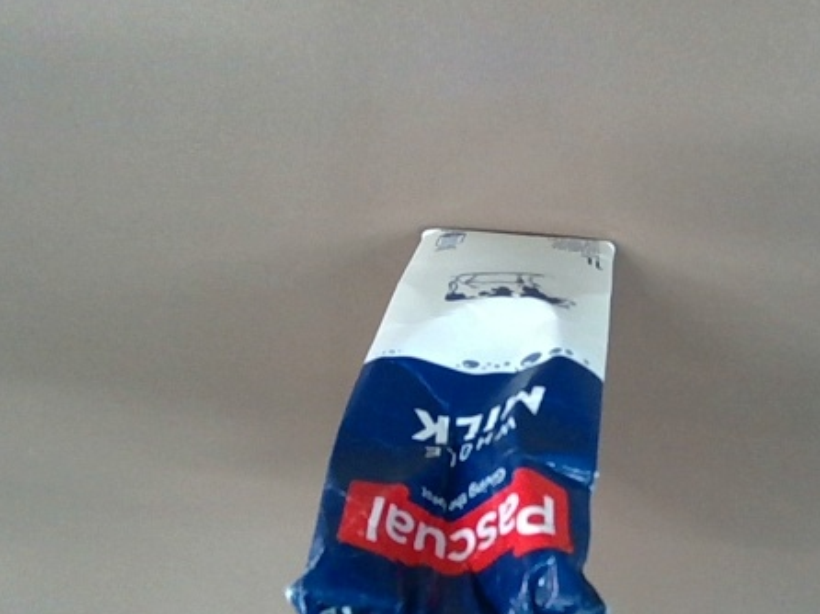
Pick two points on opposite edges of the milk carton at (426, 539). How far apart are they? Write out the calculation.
Physical size: about 5.2 cm
Endpoints: (315, 536), (588, 545)
Size in the image = sqrt((588 - 315)^2 + (545 - 536)^2) = 273 px
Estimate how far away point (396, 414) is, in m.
0.163
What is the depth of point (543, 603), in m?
0.126
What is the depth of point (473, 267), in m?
0.229
